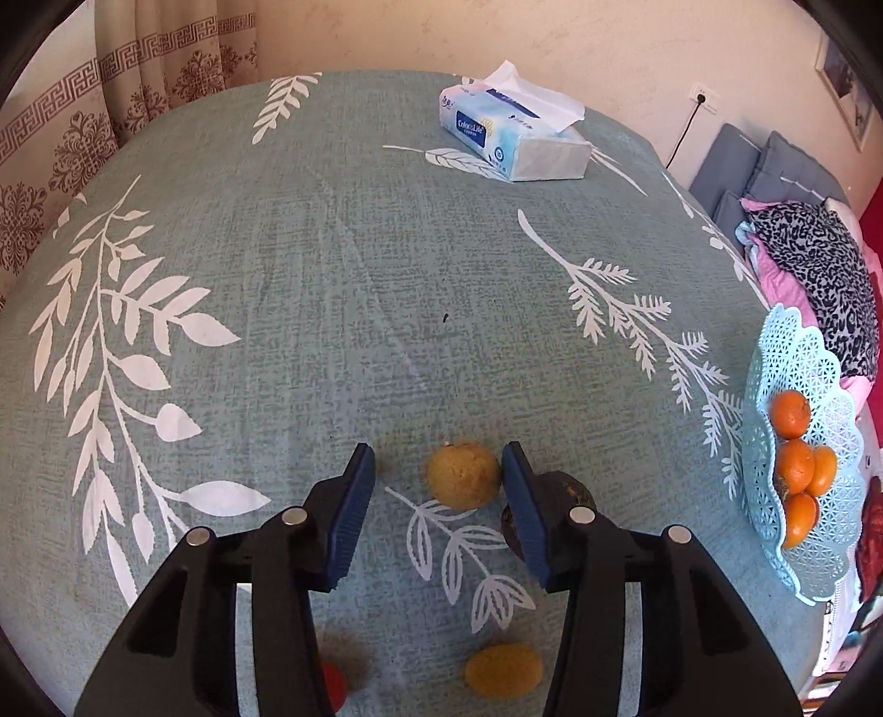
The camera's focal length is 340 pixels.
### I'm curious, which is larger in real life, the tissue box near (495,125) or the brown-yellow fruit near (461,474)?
the tissue box

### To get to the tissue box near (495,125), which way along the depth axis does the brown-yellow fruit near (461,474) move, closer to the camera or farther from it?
farther

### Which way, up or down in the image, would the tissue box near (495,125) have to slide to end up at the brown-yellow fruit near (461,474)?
down

